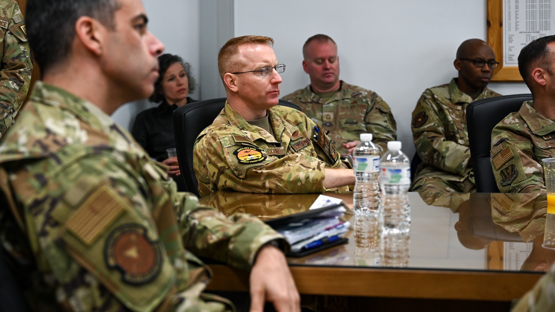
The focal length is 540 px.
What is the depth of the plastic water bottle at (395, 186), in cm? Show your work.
Endpoints: (395, 140), (395, 228)
Actual span ≈ 20.3 cm
Apparent span = 228 - 140 = 88 px
Depth = focal length · actual span / apparent span = 540 · 20.3 / 88 = 124.6 cm
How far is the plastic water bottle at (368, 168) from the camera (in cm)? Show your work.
Endpoints: (366, 133), (366, 211)
Actual span ≈ 21.2 cm
Apparent span = 211 - 133 = 78 px
Depth = focal length · actual span / apparent span = 540 · 21.2 / 78 = 146.8 cm
